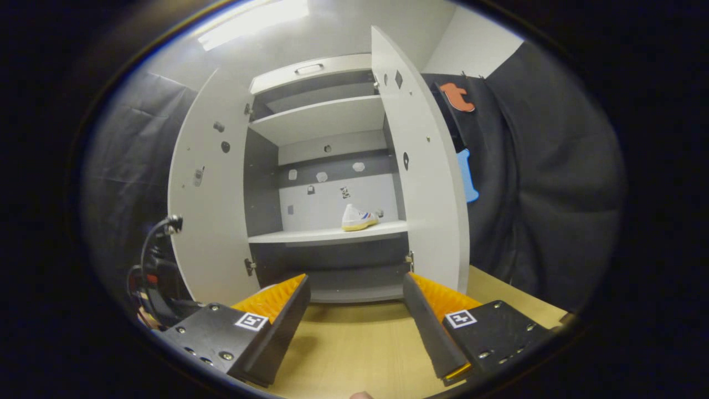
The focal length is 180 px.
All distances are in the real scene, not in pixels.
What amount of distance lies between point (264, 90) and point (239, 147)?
31.1 cm

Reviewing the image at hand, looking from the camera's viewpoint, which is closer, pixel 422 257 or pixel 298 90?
pixel 422 257

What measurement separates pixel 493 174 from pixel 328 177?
837mm

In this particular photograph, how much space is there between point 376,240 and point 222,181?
1.867 ft

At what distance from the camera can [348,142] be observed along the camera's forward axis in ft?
2.451

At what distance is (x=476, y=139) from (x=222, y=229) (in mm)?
1149

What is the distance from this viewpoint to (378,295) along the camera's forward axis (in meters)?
0.391

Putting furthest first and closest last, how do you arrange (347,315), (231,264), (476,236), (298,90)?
(476,236) > (298,90) > (347,315) > (231,264)

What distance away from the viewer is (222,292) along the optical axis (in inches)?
11.17

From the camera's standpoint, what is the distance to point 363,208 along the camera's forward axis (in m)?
0.727

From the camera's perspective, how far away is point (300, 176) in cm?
75.6

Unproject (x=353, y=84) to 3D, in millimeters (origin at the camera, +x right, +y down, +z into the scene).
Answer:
(-9, -558, 578)

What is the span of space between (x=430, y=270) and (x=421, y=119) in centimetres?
27.0

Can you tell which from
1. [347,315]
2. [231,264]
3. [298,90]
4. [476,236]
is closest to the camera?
[231,264]

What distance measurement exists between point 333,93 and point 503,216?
3.575 feet

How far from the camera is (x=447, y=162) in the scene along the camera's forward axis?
0.172 metres

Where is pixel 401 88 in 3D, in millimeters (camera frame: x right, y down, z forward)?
(85, -241, 256)

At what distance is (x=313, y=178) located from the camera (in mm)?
751

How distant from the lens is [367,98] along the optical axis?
49.3 centimetres

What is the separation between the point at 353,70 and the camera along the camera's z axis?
486 mm

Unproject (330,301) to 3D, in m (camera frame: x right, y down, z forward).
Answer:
(-0.063, 0.284, 0.392)

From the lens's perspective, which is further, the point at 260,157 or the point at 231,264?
the point at 260,157
